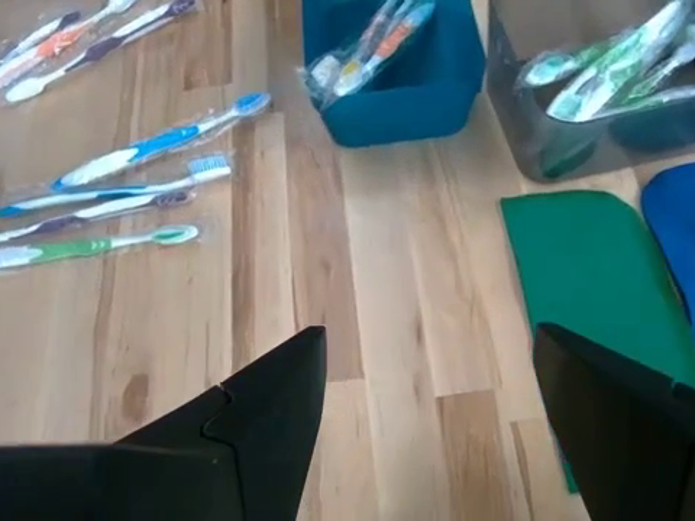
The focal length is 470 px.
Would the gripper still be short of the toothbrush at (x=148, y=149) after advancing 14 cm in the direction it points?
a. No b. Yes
b
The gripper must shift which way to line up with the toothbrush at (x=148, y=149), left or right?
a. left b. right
a
